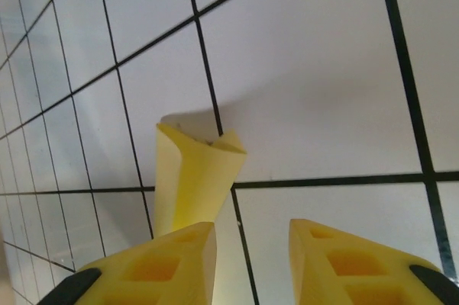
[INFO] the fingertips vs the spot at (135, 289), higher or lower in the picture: higher
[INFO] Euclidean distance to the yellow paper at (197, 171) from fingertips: 8.1cm
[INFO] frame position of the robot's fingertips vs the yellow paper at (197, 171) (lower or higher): lower
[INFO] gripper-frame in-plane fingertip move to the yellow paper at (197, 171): 2.8cm left, then 2.6cm down
